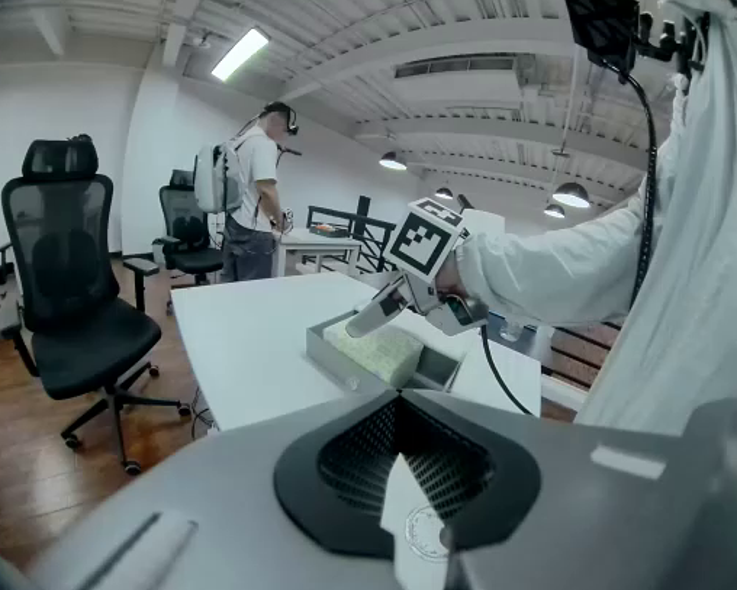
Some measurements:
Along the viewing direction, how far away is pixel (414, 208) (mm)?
Approximately 211 mm
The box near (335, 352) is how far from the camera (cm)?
Approximately 32.8 cm
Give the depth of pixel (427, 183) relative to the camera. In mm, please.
Approximately 4561 mm
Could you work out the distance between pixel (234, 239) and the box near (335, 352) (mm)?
Approximately 1151 mm
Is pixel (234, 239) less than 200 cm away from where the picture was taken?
Yes
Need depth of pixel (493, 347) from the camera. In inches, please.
Approximately 20.2 in
